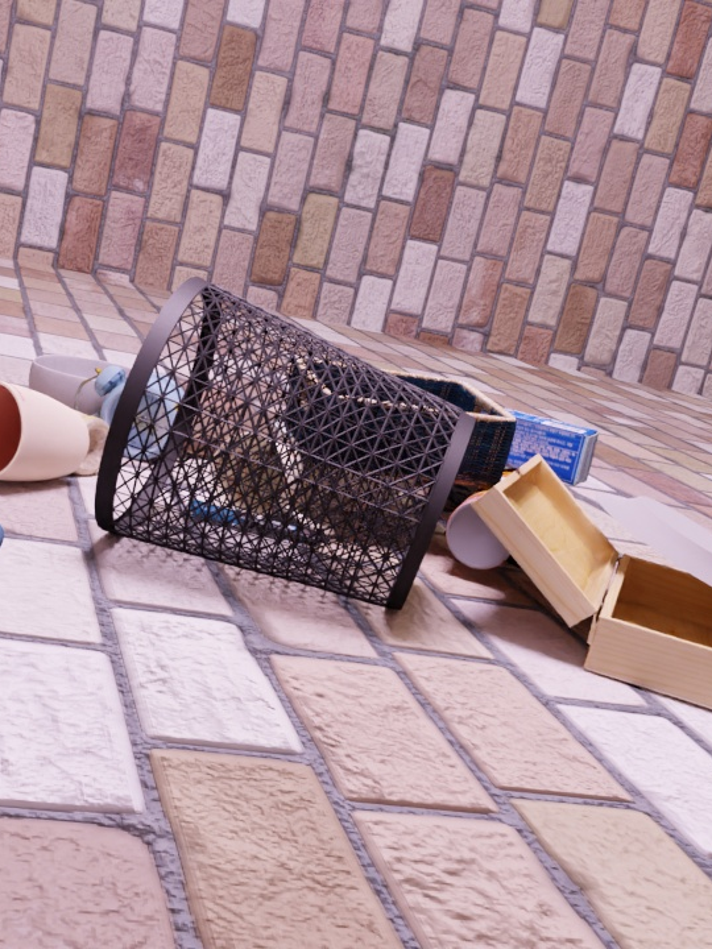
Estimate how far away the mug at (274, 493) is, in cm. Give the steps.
Edge pixels: (213, 452), (324, 538)
Real span parallel to the image plane ≈ 13.1 cm
Span in pixels = √((324 − 213)² + (538 − 452)²) = 140 px
Focal length ≈ 1210 px
Distance from the camera = focal length × real span ÷ span in pixels = 1210 × 13.1 ÷ 140 = 113.2 cm
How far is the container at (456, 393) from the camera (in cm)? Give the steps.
Edge pixels: (403, 371), (478, 489)
Real span parallel to the image plane ≈ 13.4 cm
Span in pixels = √((478 − 403)² + (489 − 371)²) = 140 px
Distance from the camera = focal length × real span ÷ span in pixels = 1210 × 13.4 ÷ 140 = 115.8 cm
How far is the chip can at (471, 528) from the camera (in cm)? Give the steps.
Edge pixels: (471, 494), (498, 567)
Real span parallel to the image plane ≈ 7.5 cm
Span in pixels = √((498 − 471)² + (567 − 494)²) = 78 px
Distance from the camera = focal length × real span ÷ span in pixels = 1210 × 7.5 ÷ 78 = 116.3 cm
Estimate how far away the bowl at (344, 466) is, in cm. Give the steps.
Edge pixels: (286, 471), (433, 473)
Real span parallel to the image plane ≈ 15.2 cm
Span in pixels = √((433 − 286)² + (473 − 471)²) = 147 px
Distance from the camera = focal length × real span ÷ span in pixels = 1210 × 15.2 ÷ 147 = 125.1 cm
